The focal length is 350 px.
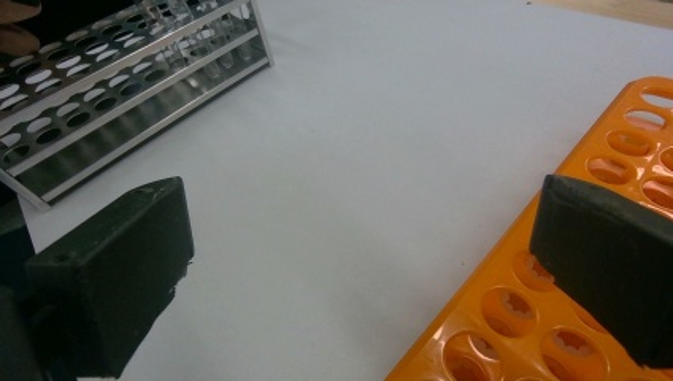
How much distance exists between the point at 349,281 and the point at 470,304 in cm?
7.9

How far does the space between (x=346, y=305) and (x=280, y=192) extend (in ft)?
0.318

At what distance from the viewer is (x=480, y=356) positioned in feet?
0.388

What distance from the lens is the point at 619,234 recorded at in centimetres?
6.5

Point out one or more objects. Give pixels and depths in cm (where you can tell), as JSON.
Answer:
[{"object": "orange rack", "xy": [537, 335], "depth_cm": 11.9}, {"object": "metal rack", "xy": [119, 78]}]

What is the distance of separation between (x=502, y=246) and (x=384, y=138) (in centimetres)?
14.1

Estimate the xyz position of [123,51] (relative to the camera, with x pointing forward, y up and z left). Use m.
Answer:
(0.266, 0.108, 0.165)

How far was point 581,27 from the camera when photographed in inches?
12.68

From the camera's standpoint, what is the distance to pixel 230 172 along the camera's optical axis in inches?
10.54

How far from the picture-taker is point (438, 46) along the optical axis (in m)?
0.339

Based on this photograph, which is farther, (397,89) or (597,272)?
(397,89)

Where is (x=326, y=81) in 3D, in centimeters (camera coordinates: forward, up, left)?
(32.8, 10.3, 0.9)

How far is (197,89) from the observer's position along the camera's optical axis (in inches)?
12.62

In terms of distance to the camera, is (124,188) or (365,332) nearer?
(365,332)

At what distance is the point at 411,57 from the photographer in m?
0.333

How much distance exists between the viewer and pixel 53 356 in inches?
2.15

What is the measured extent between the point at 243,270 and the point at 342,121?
0.145 meters

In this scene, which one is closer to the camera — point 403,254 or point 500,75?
point 403,254
